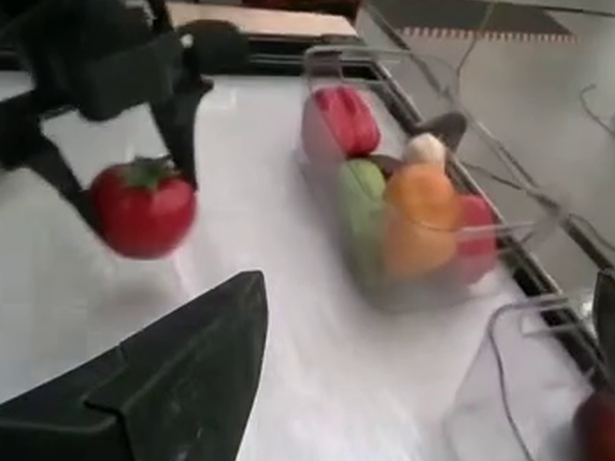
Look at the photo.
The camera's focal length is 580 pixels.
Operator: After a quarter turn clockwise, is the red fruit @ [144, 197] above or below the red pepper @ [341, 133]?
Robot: above
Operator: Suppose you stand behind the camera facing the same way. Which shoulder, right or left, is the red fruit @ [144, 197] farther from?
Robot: right
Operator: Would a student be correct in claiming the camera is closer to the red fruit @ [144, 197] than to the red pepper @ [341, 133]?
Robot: yes
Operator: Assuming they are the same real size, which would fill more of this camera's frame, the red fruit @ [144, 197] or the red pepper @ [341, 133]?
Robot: the red fruit
